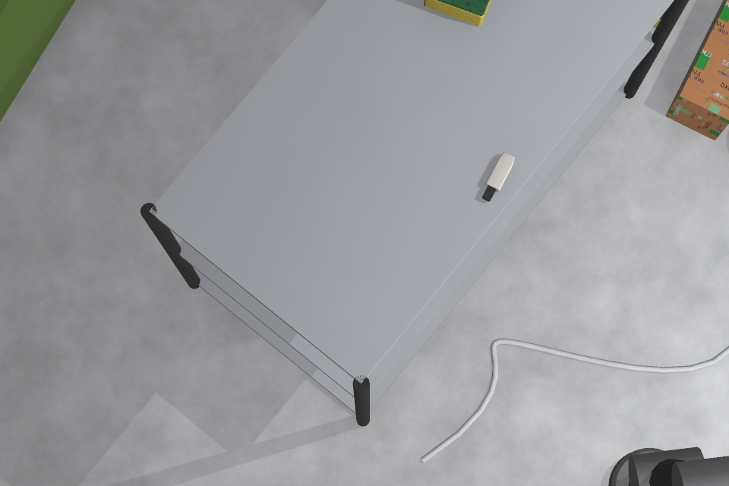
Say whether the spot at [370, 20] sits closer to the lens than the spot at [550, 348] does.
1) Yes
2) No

1

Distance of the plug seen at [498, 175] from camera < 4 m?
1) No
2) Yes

2

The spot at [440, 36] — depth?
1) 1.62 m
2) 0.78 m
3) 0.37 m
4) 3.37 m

1

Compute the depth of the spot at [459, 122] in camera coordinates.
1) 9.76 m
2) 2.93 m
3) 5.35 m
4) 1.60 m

4

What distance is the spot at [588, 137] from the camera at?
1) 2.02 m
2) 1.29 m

1

